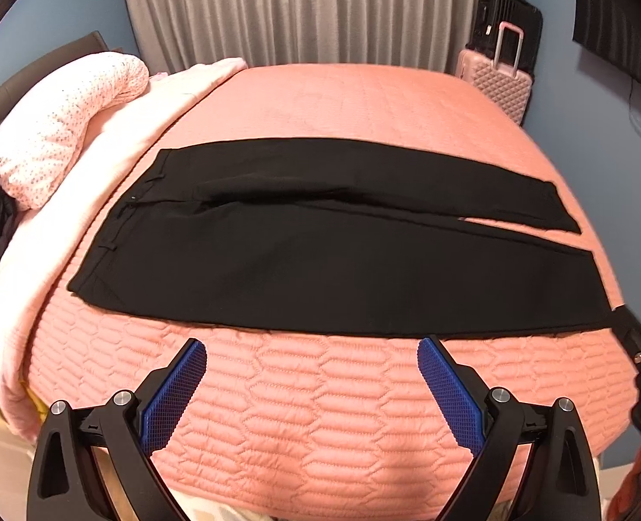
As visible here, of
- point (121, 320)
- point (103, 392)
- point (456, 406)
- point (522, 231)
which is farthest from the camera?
point (522, 231)

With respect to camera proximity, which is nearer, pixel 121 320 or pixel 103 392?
pixel 103 392

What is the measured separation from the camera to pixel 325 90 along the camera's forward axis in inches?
28.74

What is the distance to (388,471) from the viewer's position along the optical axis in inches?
7.51

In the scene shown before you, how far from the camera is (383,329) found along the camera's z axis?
10.90 inches

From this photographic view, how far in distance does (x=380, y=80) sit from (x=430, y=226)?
761 millimetres

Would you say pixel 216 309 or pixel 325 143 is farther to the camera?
pixel 325 143

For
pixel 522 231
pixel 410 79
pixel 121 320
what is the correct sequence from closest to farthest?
pixel 121 320, pixel 522 231, pixel 410 79

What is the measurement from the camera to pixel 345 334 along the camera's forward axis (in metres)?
0.279

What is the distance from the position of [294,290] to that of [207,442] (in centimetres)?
19.8

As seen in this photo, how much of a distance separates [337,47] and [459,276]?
1581 mm

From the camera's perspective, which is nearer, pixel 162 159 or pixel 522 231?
pixel 522 231

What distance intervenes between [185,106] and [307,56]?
39.91 inches

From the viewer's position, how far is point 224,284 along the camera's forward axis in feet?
1.028

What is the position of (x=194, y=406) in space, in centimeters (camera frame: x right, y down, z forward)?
(-13.4, 15.6, 23.4)

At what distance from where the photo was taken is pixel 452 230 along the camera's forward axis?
355mm

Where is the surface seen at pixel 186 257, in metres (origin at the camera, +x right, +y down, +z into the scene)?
(-0.184, -0.005, 0.338)

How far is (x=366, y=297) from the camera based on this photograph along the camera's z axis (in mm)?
300

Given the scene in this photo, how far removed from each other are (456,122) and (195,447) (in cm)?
86.1

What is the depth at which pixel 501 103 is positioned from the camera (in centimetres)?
104.8

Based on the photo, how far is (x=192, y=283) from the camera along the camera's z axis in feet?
1.036

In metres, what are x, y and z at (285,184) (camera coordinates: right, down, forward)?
(-0.052, -0.113, 0.387)

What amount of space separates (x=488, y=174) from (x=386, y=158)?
216mm
